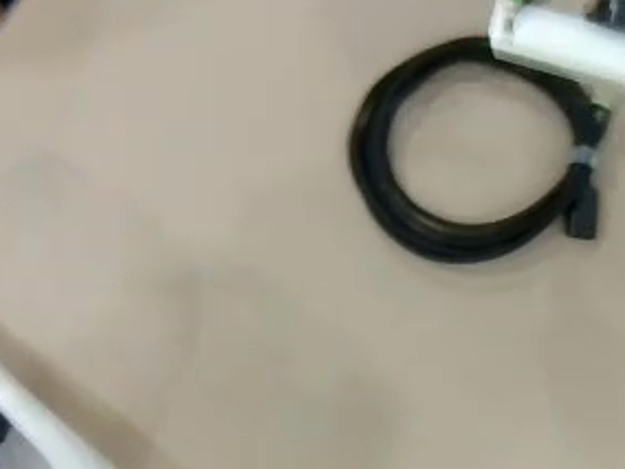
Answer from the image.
[request] Compute the depth of the spot at pixel (390,326) in camera coordinates.
[reply] The spot at pixel (390,326) sits 0.47 meters from the camera.
[request] What is the depth value of the spot at pixel (304,360)?
[reply] From the lens, the spot at pixel (304,360) is about 0.47 meters away.
[request] Depth comparison between the spot at pixel (615,390) and the spot at pixel (71,128): which is farther?
[reply] Comparing the spot at pixel (71,128) and the spot at pixel (615,390), the more distant object is the spot at pixel (71,128).
